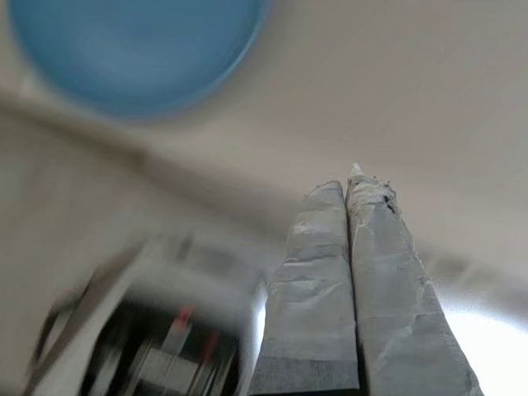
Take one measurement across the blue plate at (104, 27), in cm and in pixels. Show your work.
Actual size: about 18.2 cm
Edge pixels: (12, 27), (261, 27)
Size in the image = 261 - 12 = 249 px
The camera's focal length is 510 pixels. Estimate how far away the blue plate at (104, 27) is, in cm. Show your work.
Depth = focal length * actual size / size in the image = 510 * 18.2 / 249 = 37.3 cm
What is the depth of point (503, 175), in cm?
34.7
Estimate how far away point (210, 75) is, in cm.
36.5
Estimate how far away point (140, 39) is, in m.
0.374
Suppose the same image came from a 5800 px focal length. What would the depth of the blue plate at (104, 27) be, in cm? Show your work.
Depth = focal length * actual size / size in the image = 5800 * 18.2 / 249 = 423.9 cm
